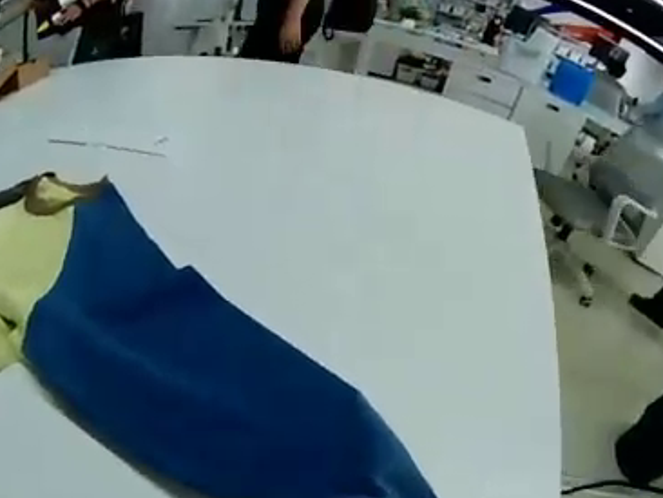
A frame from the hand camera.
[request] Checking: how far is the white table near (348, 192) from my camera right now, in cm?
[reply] Approximately 38.9 cm
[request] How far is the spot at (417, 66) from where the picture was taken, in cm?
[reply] Approximately 425.4 cm
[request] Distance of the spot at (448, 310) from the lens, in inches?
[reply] Approximately 10.6 in
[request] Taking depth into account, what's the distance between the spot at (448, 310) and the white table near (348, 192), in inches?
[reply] Approximately 6.7 in
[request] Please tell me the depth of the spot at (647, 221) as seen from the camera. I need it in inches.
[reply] Approximately 72.8 in
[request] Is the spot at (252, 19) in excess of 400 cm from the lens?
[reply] Nope
